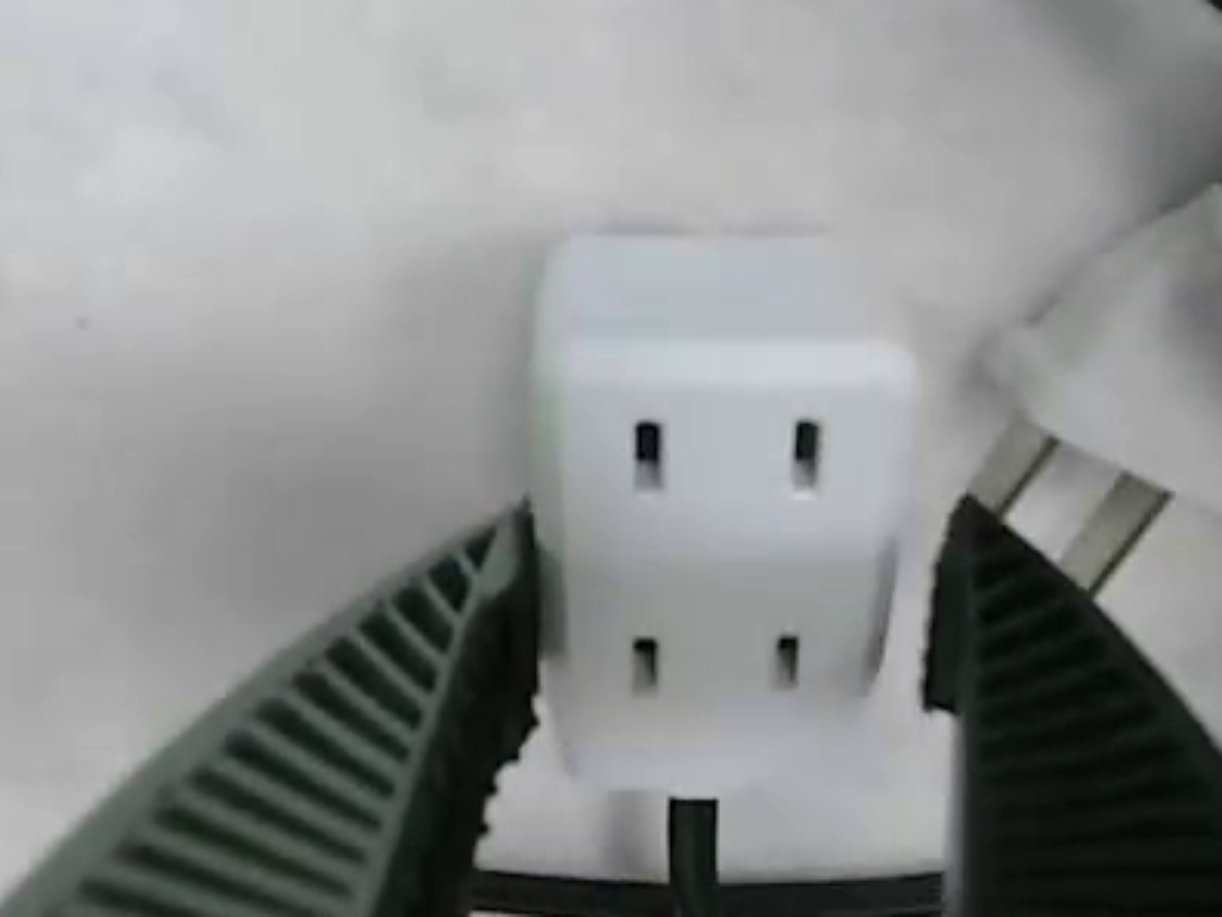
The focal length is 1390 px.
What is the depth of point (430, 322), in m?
0.131
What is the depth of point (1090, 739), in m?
0.096
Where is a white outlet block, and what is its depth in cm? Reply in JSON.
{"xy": [720, 458], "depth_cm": 10.8}
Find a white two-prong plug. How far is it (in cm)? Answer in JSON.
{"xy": [1152, 359], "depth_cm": 12.3}
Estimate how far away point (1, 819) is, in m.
0.156
